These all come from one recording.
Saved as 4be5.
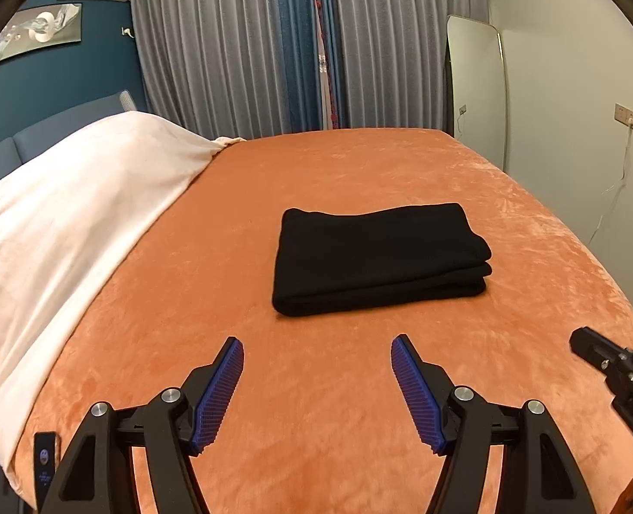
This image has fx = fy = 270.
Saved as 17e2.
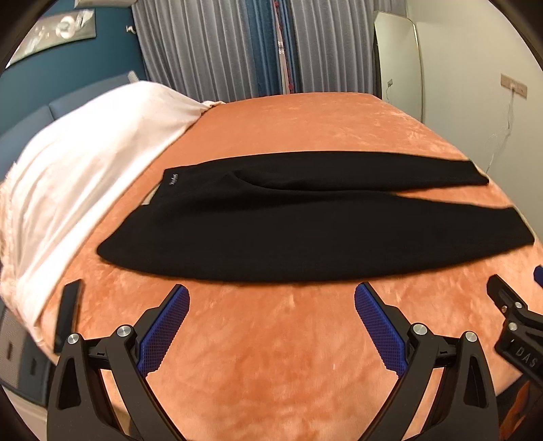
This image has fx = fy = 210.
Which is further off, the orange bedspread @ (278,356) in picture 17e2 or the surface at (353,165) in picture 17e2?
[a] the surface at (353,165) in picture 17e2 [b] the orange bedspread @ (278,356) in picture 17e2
[a]

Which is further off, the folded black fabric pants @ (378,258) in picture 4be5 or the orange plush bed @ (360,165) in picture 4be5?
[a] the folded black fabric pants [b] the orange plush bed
[b]

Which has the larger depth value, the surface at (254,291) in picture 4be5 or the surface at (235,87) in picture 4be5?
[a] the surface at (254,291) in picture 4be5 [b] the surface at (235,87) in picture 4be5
[b]

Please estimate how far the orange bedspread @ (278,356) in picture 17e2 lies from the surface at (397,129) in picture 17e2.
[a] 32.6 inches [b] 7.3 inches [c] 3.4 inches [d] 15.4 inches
[a]

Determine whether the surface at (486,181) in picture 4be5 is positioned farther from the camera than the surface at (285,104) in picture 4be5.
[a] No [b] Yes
[a]

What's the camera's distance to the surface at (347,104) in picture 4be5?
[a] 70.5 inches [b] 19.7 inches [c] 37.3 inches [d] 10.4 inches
[a]

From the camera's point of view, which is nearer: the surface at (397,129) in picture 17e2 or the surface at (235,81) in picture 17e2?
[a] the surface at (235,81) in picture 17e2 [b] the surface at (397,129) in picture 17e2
[b]

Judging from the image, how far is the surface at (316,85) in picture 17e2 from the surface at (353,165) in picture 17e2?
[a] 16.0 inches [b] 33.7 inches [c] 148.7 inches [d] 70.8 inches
[d]

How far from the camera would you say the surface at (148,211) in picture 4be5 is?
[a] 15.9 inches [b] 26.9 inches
[b]

